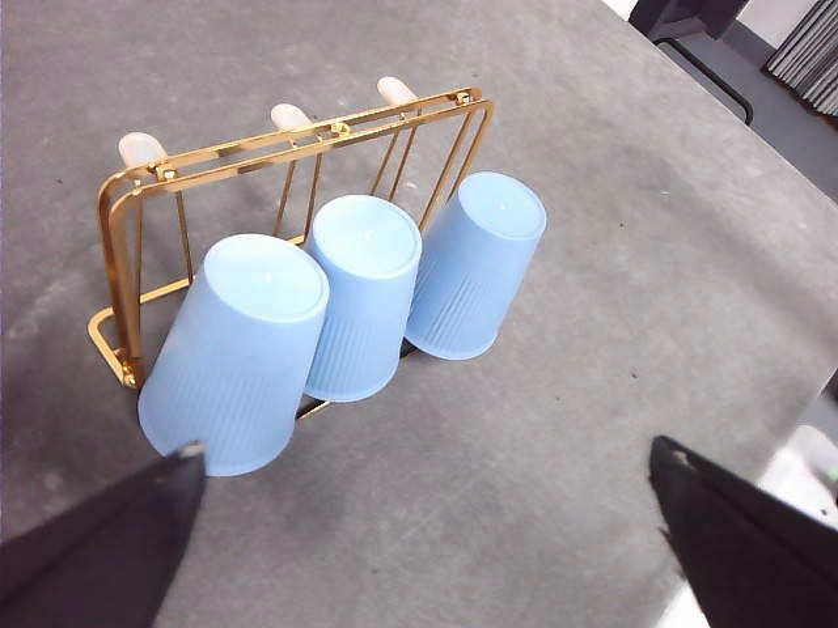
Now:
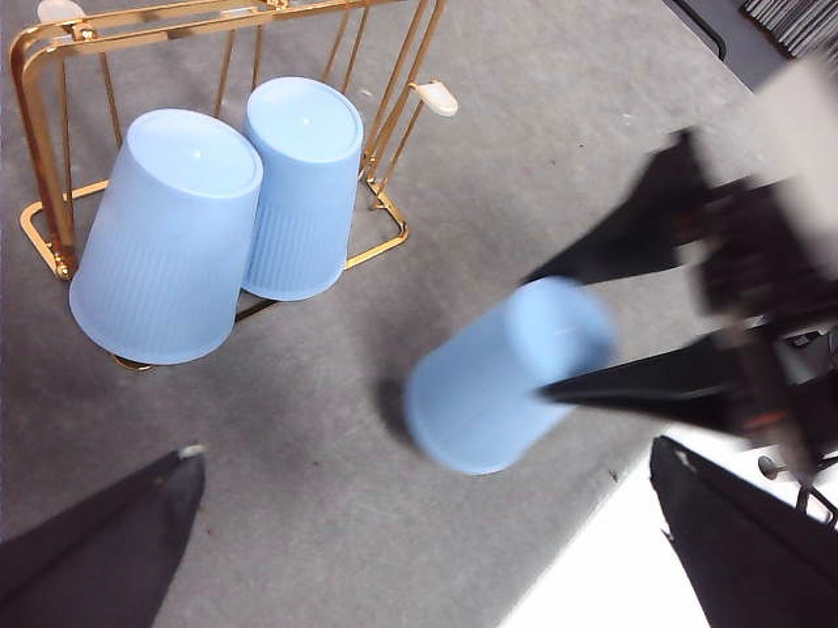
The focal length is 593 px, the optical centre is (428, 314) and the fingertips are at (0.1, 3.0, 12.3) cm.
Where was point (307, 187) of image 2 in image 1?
[367, 300]
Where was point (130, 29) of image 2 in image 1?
[206, 166]
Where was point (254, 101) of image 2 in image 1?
[319, 221]
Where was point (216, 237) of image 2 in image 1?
[283, 356]
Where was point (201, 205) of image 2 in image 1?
[272, 329]
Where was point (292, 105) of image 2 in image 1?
[354, 223]
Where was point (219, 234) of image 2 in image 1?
[286, 354]
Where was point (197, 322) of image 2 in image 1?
[261, 435]
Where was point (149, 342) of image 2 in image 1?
[216, 455]
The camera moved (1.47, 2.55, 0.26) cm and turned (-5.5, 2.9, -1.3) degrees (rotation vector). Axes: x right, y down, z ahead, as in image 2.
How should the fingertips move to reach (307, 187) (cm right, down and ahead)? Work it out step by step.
Same point in image 1: (367, 300)
Lens distortion: small
Without the rotation = (367, 300) rotated by (5.5, -2.9, 1.3) degrees = (337, 241)
Shift in y = 241 - 187 = 54 px
Pixels from centre = 241 - 314 = -73 px
Depth = (focal length * move down - pixels from centre * move ahead) / shift = (593 * 2.55 - (-73) * 0.26) / 54 = (1512.15 - (-18.98)) / 54 = 1531.13 / 54 = 28.4 cm
Right of the camera = (x - centre x) * depth / focal length = (307 - 428) * 28.4 / 593 = -5.8 cm
Down from the camera = (y - centre y) * depth / focal length = (187 - 314) * 28.4 / 593 = -6.1 cm
Offset = (right, down, depth) - fingertips = (-5.8, -6.1, 28.4) - (0.1, 3.0, 12.3) = (-5.9, -9.1, 16.1) cm
Between the fingers? no
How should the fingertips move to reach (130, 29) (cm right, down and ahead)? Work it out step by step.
Same point in image 1: (206, 166)
Lens distortion: small
Without the rotation = (206, 166) rotated by (5.5, -2.9, 1.3) degrees = (168, 94)
Shift in y = 94 - 29 = 65 px
Pixels from centre = 94 - 314 = -220 px
Depth = (focal length * move down - pixels from centre * move ahead) / shift = (593 * 2.55 - (-220) * 0.26) / 65 = (1512.15 - (-57.2)) / 65 = 1569.35 / 65 = 24.1 cm
Right of the camera = (x - centre x) * depth / focal length = (130 - 428) * 24.1 / 593 = -12.1 cm
Down from the camera = (y - centre y) * depth / focal length = (29 - 314) * 24.1 / 593 = -11.6 cm
Offset = (right, down, depth) - fingertips = (-12.1, -11.6, 24.1) - (0.1, 3.0, 12.3) = (-12.2, -14.6, 11.8) cm
Between the fingers? no
